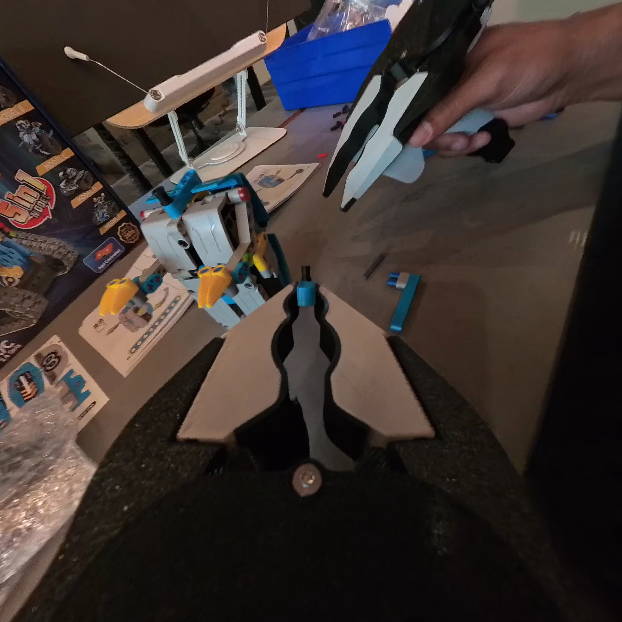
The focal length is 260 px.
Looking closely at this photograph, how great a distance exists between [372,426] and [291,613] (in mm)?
37

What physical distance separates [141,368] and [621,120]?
528 millimetres

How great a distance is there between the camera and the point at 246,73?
43.2 centimetres

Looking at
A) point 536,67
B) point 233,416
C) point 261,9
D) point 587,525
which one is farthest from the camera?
point 261,9

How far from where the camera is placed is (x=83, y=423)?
226 millimetres

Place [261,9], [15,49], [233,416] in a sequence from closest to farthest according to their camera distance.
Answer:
[233,416] → [15,49] → [261,9]

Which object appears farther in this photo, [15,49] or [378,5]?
[378,5]

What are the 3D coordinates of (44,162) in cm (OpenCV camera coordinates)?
(-30.4, -16.9, 29.8)

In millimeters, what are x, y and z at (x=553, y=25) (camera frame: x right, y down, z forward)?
(165, -194, 177)

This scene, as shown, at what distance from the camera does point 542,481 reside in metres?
0.117

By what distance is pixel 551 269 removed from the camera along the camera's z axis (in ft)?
0.613

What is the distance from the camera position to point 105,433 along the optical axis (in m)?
0.214

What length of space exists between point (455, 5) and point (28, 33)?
0.439m

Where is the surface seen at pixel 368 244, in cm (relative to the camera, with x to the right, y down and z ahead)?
(5.7, -6.5, 25.8)

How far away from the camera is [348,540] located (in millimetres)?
44

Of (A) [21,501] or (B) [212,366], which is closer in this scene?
(B) [212,366]

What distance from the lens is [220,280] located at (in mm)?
126

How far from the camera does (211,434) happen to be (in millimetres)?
64

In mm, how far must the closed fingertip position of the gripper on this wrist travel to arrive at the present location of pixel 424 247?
138

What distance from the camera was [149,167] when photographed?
3.000 meters

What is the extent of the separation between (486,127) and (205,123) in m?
3.270

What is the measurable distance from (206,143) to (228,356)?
2.855 metres

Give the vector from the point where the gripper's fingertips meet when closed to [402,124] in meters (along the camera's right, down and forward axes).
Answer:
(0.065, -0.117, 0.032)

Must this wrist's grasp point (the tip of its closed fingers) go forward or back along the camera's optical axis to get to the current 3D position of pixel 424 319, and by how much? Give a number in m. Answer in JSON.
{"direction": "forward", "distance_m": 0.040}

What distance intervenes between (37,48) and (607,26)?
1.741ft

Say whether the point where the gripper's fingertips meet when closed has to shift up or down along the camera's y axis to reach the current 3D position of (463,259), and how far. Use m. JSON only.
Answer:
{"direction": "up", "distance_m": 0.028}

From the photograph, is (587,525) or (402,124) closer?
(587,525)
